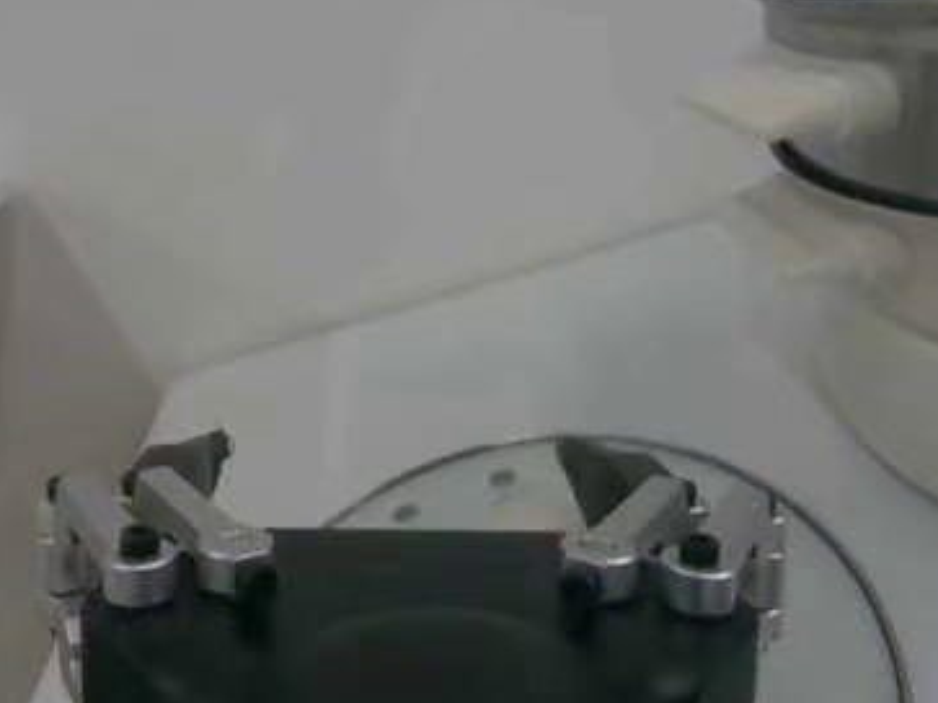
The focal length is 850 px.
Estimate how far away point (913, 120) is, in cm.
27.8
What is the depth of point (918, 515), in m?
0.352
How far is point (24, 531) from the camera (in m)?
0.780
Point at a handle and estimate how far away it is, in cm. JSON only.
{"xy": [820, 99], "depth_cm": 29.1}
